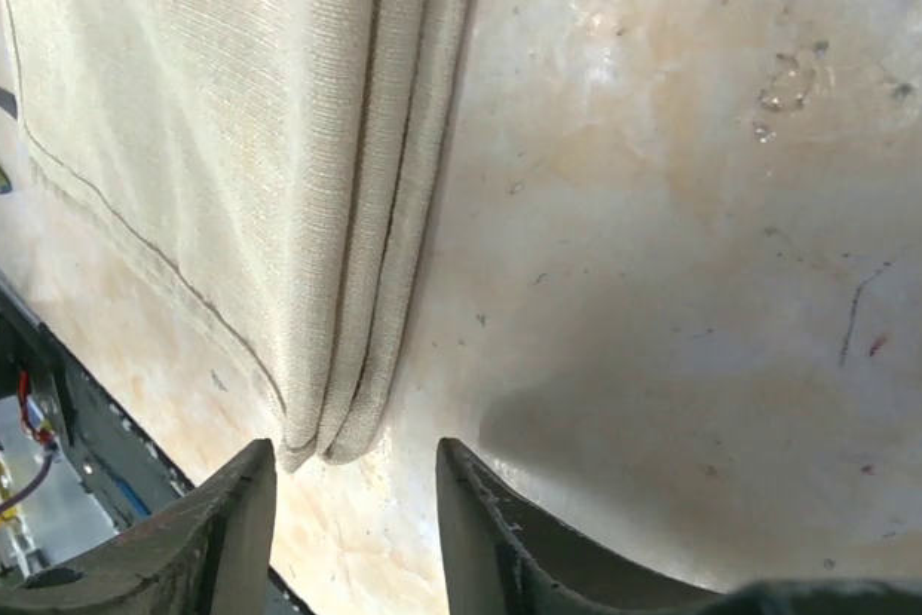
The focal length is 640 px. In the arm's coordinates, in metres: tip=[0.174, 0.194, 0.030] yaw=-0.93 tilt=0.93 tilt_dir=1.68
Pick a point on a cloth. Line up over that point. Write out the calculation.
Cloth: at (235, 122)
Spot straight below the gripper: (423, 417)
Error right in the picture ≈ -0.070 m
Error up in the picture ≈ 0.066 m
Picture right, in the arm's axes = (cos(yaw), sin(yaw)) = (cos(-0.93), sin(-0.93)) = (0.598, -0.802)
Picture up, in the arm's axes = (-sin(yaw), cos(yaw)) = (0.802, 0.598)
Move = error right × picture right + error up × picture up = -0.070 × (0.598, -0.802) + 0.066 × (0.802, 0.598) = (0.011, 0.096) m
New position = tip + move = (0.174, 0.194) + (0.011, 0.096) = (0.185, 0.290) m
Length of the move = √(0.011² + 0.096²) = 0.097 m
Already lined up (within 0.02 m)? 0.097 ≥ 0.02, so no
